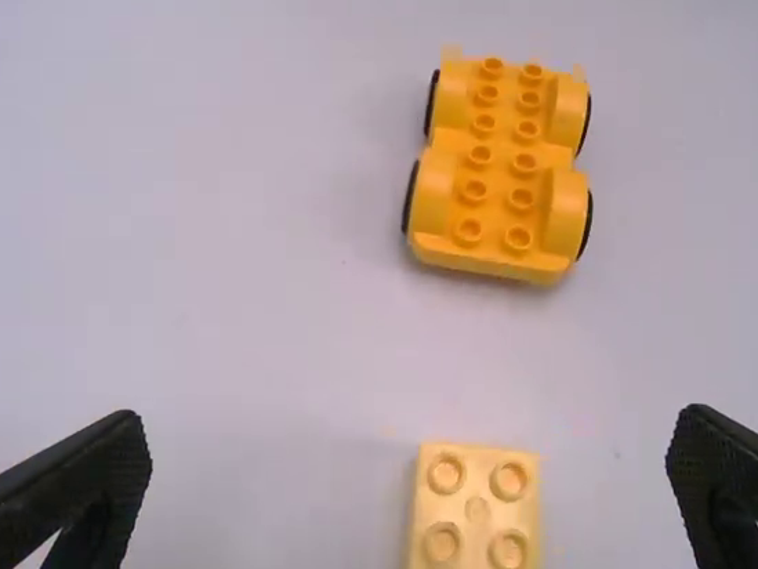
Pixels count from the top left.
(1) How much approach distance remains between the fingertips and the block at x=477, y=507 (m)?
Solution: Something like 0.023 m.
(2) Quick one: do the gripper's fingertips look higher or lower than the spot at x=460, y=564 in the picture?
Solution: In the picture, the gripper's fingertips appear higher than the spot at x=460, y=564.
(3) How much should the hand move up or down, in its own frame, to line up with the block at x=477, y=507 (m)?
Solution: Nudge it 0.048 m down.
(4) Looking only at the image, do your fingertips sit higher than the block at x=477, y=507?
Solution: Yes.
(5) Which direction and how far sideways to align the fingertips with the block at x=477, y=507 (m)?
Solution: Probably 0.017 m to the right.
